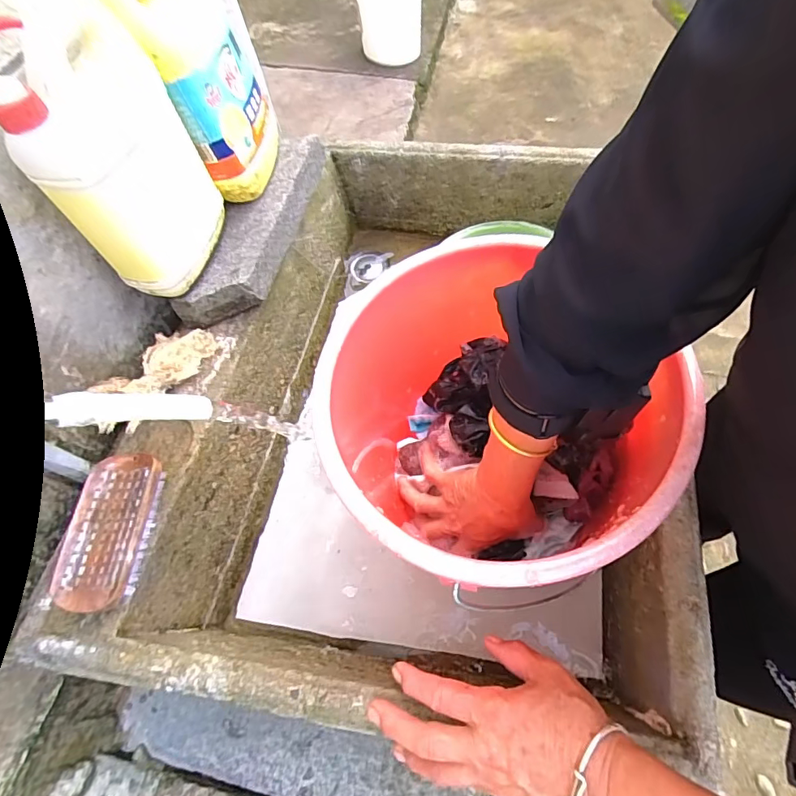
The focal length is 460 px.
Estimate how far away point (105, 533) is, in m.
0.394
